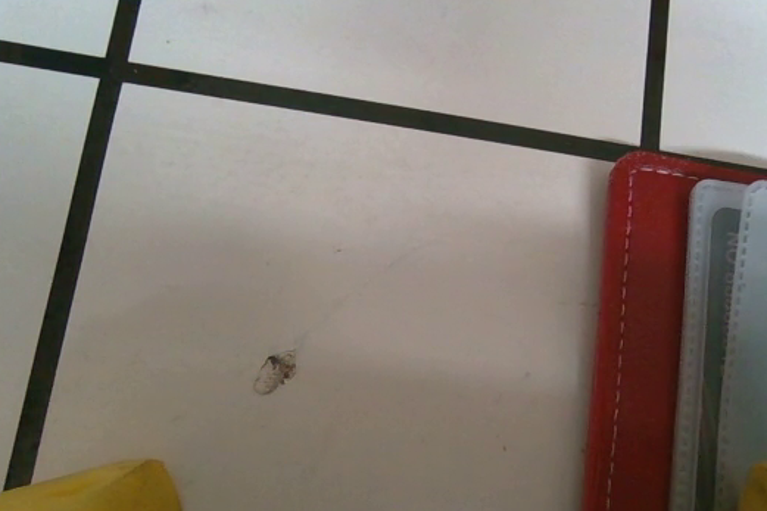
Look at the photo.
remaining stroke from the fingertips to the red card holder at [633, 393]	0.013 m
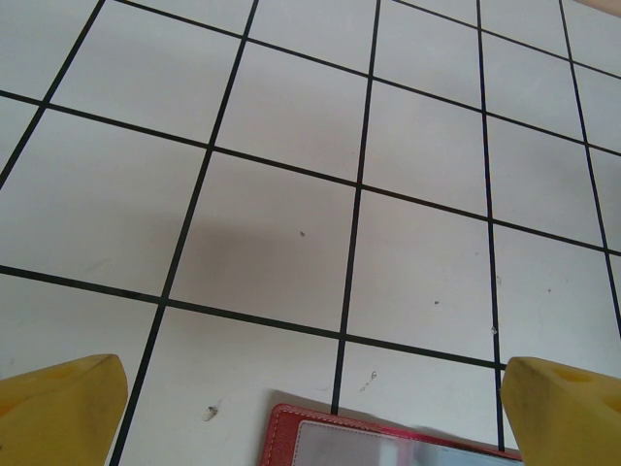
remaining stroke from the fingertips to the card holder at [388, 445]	0.062 m
